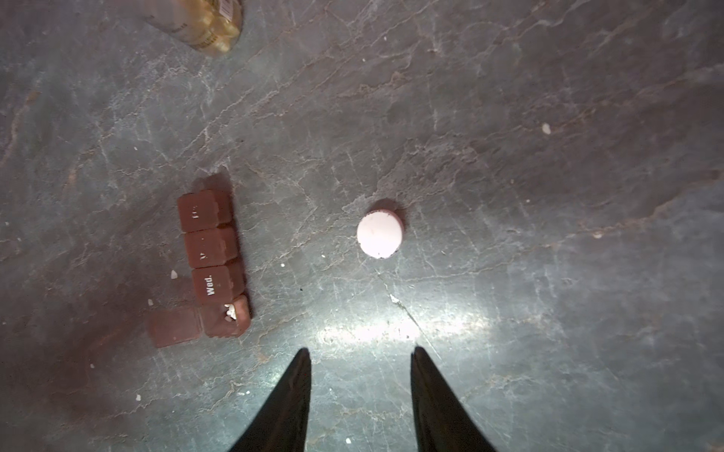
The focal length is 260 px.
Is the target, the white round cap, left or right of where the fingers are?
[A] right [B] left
A
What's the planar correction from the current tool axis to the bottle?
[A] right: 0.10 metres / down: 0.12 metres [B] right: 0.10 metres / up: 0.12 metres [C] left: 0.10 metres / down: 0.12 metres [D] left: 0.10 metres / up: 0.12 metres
D
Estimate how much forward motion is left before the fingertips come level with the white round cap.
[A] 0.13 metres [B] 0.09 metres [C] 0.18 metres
B
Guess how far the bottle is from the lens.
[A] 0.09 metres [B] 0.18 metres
B
